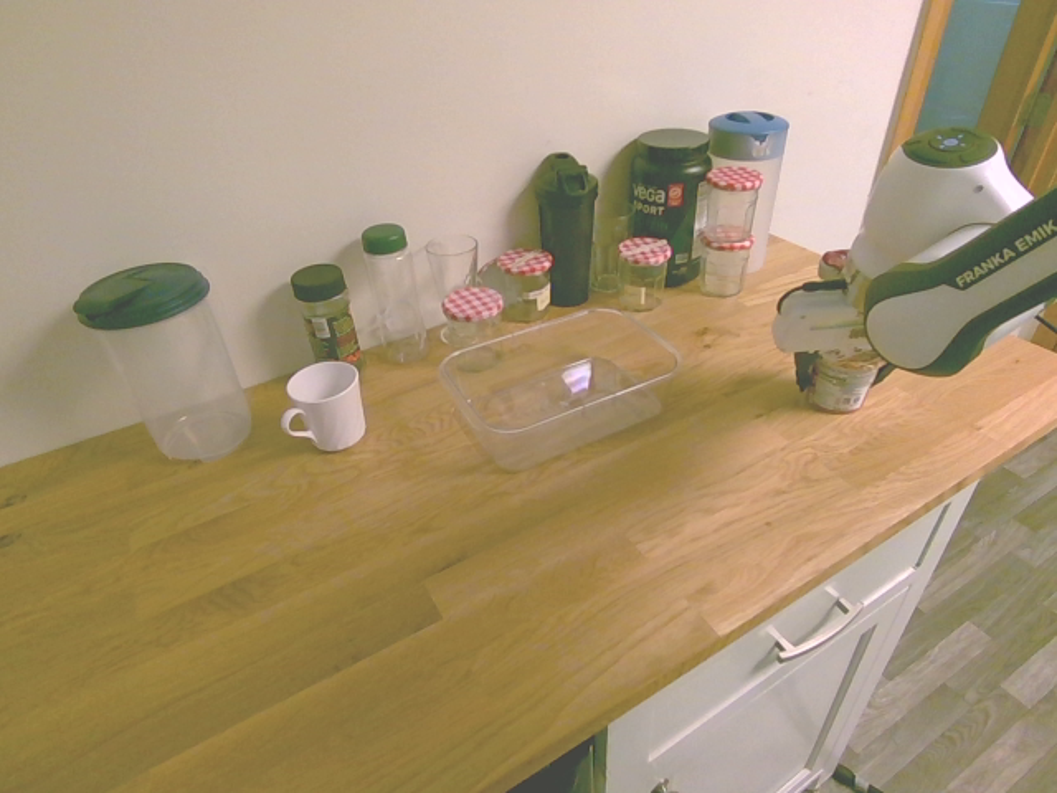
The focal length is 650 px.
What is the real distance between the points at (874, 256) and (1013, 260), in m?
0.190
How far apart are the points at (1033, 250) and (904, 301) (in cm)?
9.7
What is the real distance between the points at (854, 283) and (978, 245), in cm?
20.4
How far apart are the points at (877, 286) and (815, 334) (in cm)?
18.2
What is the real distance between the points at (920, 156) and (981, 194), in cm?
5.6
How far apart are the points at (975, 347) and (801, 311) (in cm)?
20.8
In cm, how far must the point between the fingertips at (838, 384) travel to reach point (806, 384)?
5.1
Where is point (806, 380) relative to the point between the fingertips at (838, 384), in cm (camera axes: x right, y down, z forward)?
-5.0, -0.4, -2.5
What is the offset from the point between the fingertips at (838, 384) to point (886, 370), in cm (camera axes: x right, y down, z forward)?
3.9, -1.5, -4.0
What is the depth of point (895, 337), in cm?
52.7
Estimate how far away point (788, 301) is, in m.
0.694
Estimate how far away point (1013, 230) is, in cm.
42.8
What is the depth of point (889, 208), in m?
0.576
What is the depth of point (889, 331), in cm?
52.9
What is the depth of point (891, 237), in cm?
58.9
